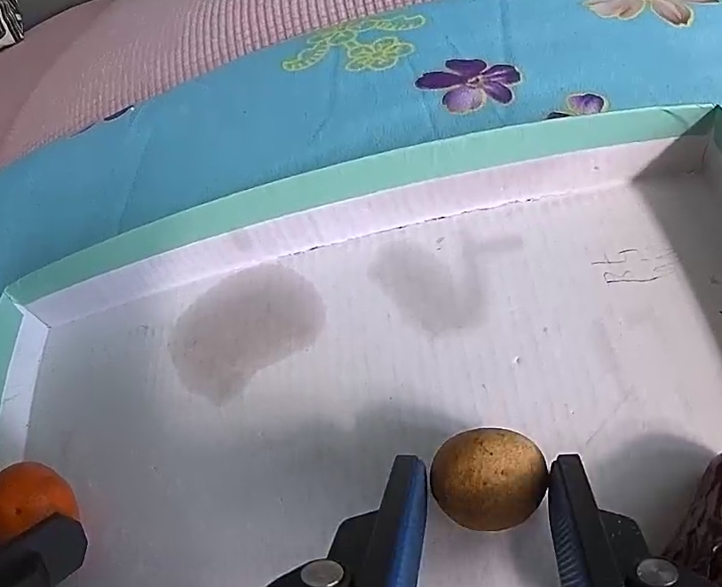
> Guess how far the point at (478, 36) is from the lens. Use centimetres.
25.7cm.
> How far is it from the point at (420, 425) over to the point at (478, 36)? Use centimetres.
20.7cm.
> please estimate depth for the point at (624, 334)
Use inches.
5.6in.
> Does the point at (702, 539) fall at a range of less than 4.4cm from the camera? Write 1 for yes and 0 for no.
0
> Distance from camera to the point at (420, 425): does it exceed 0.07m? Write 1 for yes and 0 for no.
1
